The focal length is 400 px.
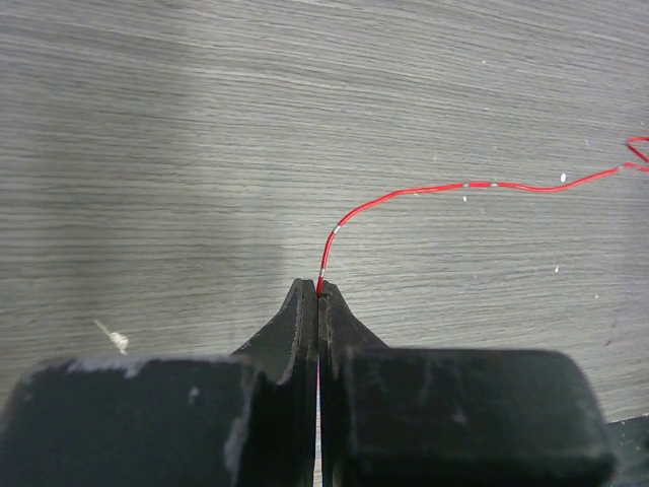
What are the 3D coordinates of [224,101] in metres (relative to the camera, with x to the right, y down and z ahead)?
(-0.046, -0.065, 0.179)

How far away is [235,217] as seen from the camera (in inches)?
7.41

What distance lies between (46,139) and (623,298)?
0.376 m

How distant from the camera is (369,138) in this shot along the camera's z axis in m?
0.207

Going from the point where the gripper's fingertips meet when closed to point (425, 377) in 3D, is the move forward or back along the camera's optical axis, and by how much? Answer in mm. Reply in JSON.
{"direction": "back", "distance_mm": 116}

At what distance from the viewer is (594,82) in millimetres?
258

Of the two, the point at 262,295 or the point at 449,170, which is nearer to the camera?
the point at 262,295

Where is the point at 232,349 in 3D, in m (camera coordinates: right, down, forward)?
(-0.046, 0.051, 0.197)

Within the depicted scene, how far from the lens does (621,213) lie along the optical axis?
28.5cm

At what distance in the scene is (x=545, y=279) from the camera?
26.7cm

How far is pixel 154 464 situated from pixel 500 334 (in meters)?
0.266

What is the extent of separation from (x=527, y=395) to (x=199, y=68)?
182mm

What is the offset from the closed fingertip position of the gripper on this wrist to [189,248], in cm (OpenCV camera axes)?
(-5.9, -1.7, 3.3)

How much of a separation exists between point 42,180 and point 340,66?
5.56 inches

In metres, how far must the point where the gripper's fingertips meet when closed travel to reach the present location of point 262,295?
0.057

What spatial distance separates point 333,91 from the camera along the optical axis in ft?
0.644

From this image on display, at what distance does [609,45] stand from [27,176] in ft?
1.106

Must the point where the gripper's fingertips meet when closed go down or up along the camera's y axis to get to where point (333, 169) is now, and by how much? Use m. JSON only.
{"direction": "up", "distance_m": 0.057}

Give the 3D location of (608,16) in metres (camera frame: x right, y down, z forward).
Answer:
(0.183, -0.147, 0.254)

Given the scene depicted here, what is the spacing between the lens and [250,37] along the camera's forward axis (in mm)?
179

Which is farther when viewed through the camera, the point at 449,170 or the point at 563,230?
the point at 563,230

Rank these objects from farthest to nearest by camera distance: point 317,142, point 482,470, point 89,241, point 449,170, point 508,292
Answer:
1. point 508,292
2. point 449,170
3. point 317,142
4. point 89,241
5. point 482,470

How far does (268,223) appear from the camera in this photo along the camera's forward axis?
0.637 ft

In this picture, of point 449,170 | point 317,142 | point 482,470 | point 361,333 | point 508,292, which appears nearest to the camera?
point 482,470

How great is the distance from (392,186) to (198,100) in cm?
10.6

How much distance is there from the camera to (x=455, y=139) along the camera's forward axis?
8.88 inches

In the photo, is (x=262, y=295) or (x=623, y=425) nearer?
(x=262, y=295)
